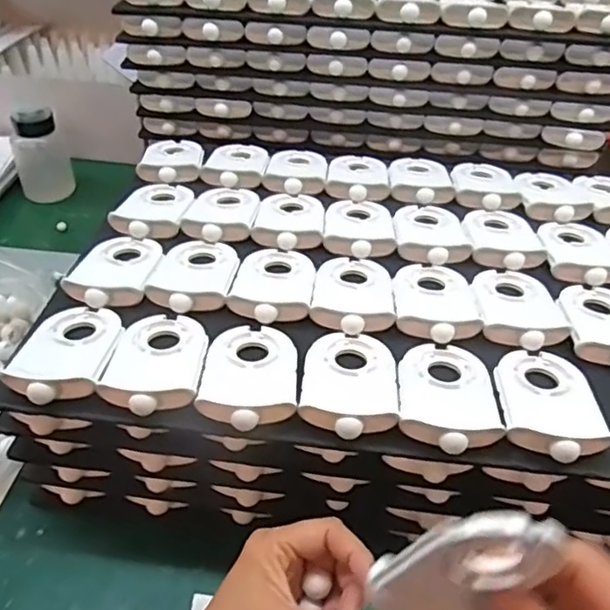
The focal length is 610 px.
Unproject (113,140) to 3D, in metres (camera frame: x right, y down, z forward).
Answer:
(-0.252, -0.216, 0.805)

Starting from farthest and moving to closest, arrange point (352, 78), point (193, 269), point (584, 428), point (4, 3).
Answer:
1. point (4, 3)
2. point (352, 78)
3. point (193, 269)
4. point (584, 428)

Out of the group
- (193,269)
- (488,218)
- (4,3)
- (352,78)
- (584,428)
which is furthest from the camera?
(4,3)

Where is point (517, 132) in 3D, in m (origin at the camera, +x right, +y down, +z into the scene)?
(0.215, -0.174, 0.619)

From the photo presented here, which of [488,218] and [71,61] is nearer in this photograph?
[488,218]

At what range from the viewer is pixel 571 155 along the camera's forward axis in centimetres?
62.8

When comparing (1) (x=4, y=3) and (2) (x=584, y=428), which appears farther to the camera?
(1) (x=4, y=3)

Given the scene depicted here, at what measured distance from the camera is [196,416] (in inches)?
14.51

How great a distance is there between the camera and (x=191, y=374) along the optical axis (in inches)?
14.93

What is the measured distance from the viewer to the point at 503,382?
0.39 meters

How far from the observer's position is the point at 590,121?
0.60m

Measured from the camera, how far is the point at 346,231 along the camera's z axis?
1.693ft

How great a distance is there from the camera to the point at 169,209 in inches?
21.04

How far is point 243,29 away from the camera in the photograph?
0.59 m

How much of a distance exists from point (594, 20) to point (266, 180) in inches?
12.90

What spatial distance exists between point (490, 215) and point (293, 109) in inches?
9.50

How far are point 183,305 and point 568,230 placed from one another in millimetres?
335

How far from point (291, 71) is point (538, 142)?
264mm

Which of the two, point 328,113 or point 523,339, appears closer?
point 523,339

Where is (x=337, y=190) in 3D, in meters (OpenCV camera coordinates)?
(0.031, -0.107, 0.571)

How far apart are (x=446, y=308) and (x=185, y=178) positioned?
284 mm

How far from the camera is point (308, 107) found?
643 millimetres

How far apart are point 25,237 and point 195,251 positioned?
0.36 meters
